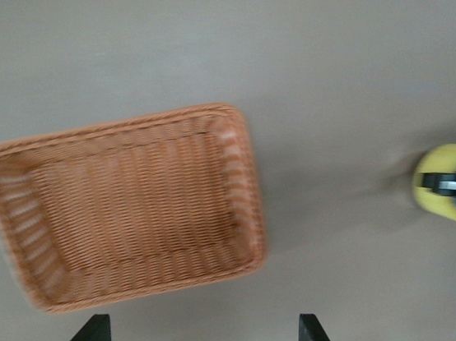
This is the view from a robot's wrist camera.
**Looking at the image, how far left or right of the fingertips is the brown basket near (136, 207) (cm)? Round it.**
It comes to 12 centimeters to the left.

